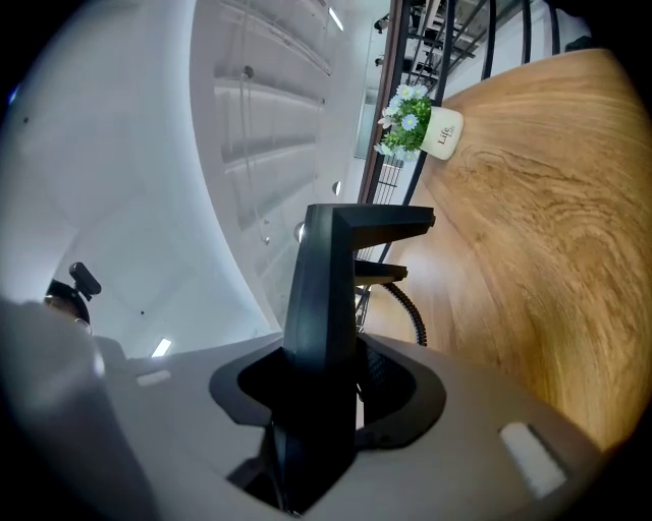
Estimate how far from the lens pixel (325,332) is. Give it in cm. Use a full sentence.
From the lens, pixel (325,332) is about 9.0 cm away.
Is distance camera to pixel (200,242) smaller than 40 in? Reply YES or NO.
NO
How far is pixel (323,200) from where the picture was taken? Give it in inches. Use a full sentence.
The distance from the camera to pixel (323,200) is 218.7 in.
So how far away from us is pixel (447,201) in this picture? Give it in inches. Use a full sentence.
In this image, the depth of pixel (447,201) is roughly 10.9 in.
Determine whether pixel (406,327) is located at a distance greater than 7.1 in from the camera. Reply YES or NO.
YES
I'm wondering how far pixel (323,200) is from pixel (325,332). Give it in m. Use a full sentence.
Measured in 3D, the distance from pixel (325,332) to pixel (323,200) is 5.931 m.
